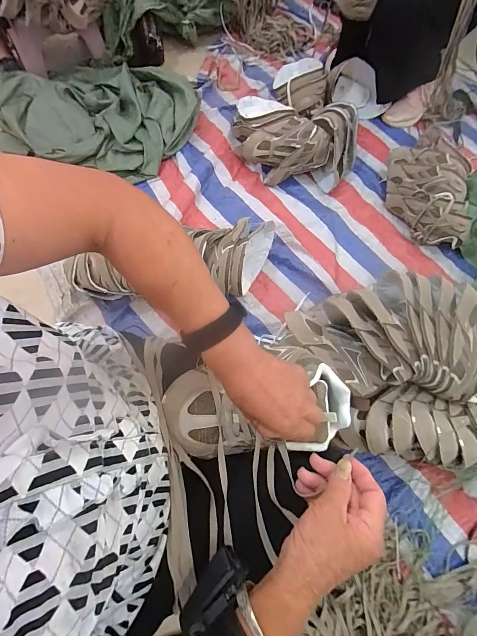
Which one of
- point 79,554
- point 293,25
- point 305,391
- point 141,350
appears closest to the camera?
point 79,554

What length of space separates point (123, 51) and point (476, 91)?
1369mm

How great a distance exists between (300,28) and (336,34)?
0.152m

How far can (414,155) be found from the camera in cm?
99.0

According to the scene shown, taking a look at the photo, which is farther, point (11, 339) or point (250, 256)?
point (250, 256)

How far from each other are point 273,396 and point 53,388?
0.651 ft

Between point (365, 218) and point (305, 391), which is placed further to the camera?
point (365, 218)

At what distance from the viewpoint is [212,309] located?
311 millimetres

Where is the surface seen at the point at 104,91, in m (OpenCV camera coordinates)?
(-0.471, -0.796, 1.059)

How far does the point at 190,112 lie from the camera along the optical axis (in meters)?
1.016

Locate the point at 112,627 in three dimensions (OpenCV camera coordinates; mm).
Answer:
(-118, 285, 318)

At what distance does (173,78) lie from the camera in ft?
3.520

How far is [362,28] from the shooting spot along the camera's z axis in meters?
0.980

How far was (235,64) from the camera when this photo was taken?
1190 millimetres

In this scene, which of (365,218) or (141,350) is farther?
(365,218)

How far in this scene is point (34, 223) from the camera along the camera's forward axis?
22.9cm

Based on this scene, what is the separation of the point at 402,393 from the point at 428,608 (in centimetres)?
40.7

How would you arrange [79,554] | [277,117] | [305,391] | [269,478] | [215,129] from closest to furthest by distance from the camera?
[79,554]
[305,391]
[269,478]
[277,117]
[215,129]

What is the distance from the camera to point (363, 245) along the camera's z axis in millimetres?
978

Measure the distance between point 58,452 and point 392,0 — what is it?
53.63 inches

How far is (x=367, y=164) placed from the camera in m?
1.137

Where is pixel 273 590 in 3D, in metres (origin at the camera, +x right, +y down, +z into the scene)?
(0.027, 0.220, 0.282)

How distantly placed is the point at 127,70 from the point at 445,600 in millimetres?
1704
